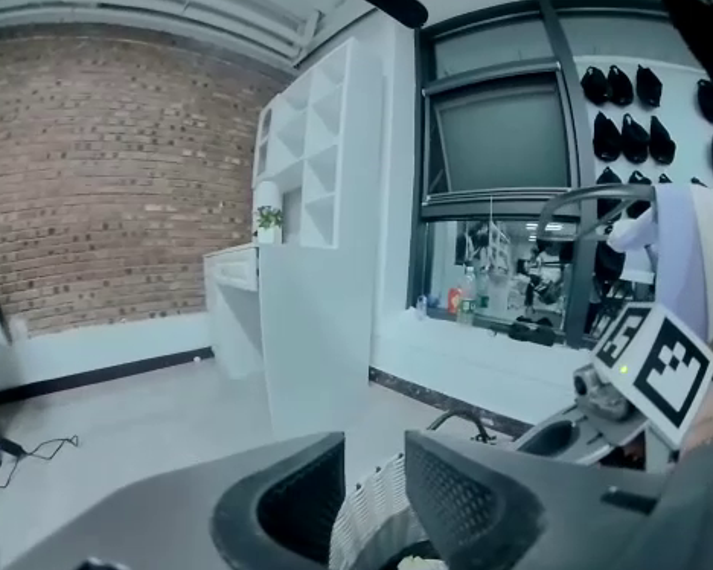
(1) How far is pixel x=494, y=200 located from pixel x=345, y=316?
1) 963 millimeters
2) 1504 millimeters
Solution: 1
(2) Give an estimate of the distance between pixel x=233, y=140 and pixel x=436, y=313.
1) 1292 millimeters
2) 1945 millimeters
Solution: 2
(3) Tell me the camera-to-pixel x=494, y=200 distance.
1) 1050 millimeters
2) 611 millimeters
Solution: 1
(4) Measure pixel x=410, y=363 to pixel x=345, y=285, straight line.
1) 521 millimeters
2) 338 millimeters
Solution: 1
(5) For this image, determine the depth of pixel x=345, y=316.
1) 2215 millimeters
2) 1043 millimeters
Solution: 2
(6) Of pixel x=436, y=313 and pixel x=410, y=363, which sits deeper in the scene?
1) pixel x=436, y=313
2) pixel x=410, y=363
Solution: 1
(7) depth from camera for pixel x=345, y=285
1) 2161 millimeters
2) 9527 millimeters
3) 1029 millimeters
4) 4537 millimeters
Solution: 3
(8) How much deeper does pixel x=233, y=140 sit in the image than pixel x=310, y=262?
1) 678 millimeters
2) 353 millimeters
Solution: 1
